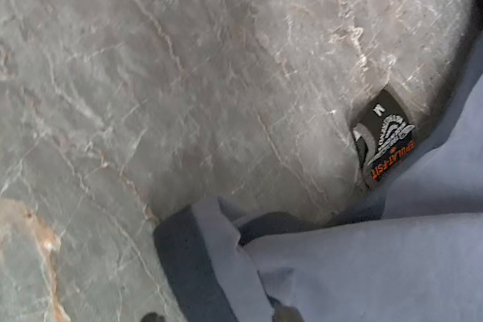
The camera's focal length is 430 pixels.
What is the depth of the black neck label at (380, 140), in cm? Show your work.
Actual span ≈ 3.1 cm
Endpoints: (357, 117), (400, 160)
Apparent span = √((400 - 357)² + (160 - 117)²) = 61 px
Depth = focal length × actual span / apparent span = 430 × 3.1 / 61 = 21.9 cm
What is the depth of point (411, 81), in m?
0.224
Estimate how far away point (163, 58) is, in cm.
17.4
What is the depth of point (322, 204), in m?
0.199
